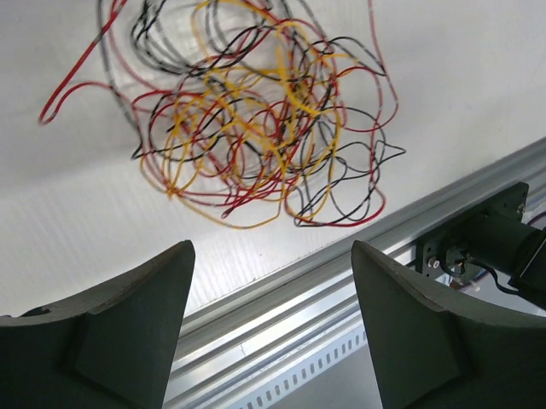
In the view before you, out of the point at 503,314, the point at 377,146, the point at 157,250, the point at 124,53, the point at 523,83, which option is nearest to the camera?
the point at 503,314

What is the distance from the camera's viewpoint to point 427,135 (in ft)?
1.043

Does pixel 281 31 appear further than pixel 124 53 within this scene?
Yes

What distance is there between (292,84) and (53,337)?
0.215 meters

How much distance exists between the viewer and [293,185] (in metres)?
0.269

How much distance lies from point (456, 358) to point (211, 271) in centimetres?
21.6

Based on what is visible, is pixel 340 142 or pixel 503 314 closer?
pixel 503 314

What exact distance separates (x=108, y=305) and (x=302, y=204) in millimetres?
214

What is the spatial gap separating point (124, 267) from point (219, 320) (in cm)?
10.1

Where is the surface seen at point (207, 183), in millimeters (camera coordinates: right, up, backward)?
(-38, 21, -235)

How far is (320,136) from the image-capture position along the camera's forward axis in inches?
10.31

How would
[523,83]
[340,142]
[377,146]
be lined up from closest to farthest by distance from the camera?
[340,142]
[377,146]
[523,83]

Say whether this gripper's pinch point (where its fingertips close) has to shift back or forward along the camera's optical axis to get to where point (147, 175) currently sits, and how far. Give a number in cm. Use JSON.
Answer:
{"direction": "forward", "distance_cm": 6.4}

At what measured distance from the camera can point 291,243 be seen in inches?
11.45

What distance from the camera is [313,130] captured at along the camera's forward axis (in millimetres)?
256

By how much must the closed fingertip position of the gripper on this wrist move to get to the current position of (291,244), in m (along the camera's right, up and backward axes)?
(0.028, -0.011, -0.142)

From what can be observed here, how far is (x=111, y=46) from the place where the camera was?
0.179 meters

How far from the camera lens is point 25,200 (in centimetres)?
18.9

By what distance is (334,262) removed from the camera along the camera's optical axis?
328 millimetres

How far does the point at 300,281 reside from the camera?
1.035 feet

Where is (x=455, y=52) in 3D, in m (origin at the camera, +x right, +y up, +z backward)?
(0.173, 0.142, -0.285)

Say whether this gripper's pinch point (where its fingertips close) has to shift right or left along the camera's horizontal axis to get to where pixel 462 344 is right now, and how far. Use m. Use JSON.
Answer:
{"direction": "right", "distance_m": 0.041}

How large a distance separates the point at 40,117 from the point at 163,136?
6.4cm

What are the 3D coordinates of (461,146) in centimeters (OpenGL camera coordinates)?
(21.5, 7.2, -34.7)

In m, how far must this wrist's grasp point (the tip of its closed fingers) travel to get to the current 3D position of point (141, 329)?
0.064

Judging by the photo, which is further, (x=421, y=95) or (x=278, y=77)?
(x=421, y=95)

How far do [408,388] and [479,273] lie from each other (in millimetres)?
446
